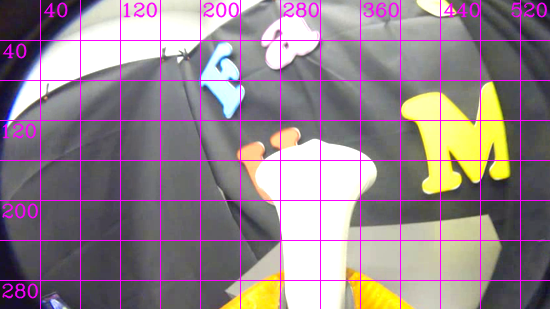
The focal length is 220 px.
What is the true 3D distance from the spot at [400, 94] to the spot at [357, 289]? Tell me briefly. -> Estimated: 57.1 centimetres.
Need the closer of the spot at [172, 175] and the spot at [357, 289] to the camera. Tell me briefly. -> Closer: the spot at [357, 289]
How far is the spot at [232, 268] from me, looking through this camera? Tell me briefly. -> Around 85.9 centimetres.
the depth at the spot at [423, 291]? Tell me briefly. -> 21.3 centimetres.
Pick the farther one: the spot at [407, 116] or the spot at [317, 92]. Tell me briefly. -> Probably the spot at [317, 92].
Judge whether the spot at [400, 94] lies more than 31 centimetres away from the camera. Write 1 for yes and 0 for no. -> 1
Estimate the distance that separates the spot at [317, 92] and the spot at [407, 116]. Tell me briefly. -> Looks like 28.7 centimetres.
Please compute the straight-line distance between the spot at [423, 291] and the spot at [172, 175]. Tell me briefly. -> 94.2 centimetres
